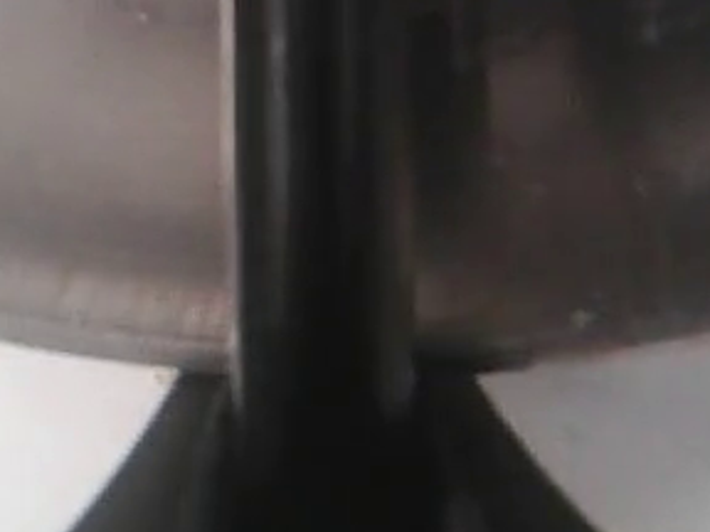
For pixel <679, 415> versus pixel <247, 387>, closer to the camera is pixel <247, 387>.
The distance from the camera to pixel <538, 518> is 9 cm.
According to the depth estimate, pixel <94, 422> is 15 cm from the camera.
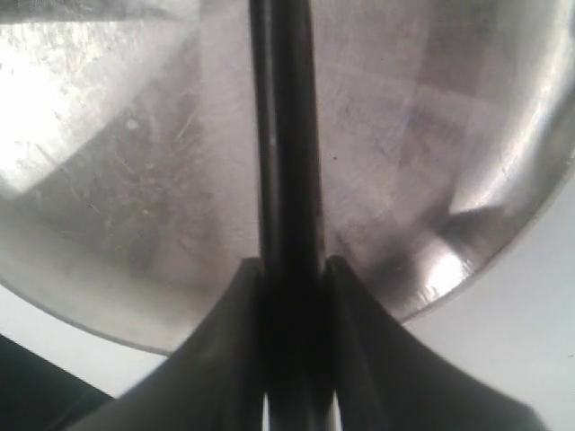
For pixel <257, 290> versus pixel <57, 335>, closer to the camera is pixel <257, 290>.
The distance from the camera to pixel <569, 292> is 18 cm.
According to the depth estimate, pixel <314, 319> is 11 cm from the camera.
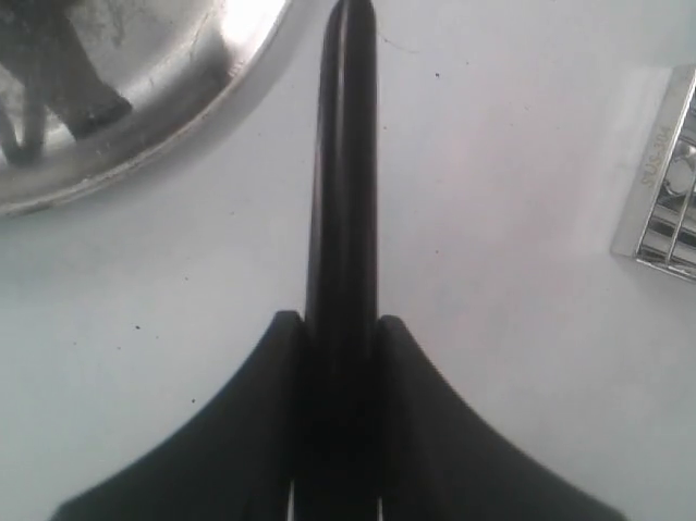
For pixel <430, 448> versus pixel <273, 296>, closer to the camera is pixel <430, 448>.
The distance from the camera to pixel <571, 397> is 28 cm.
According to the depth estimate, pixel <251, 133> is 22 cm from the camera.
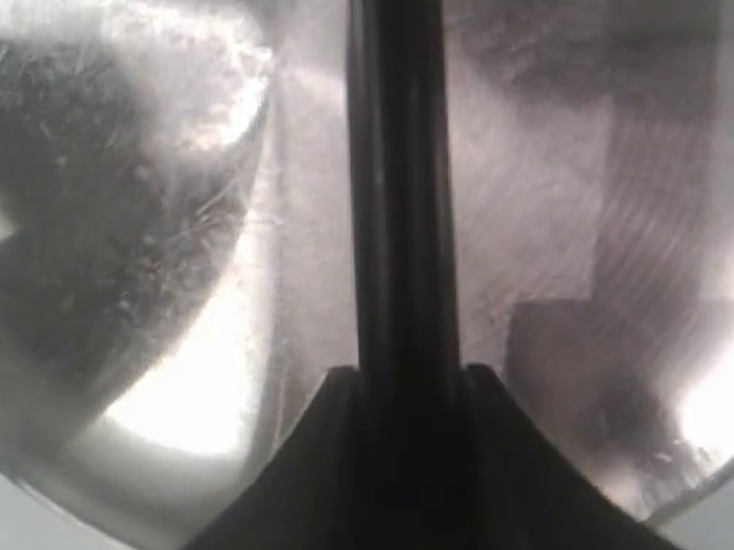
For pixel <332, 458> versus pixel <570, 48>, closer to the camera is pixel <332, 458>.
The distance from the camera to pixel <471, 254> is 15 cm.
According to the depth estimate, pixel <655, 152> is 14 cm from the camera.
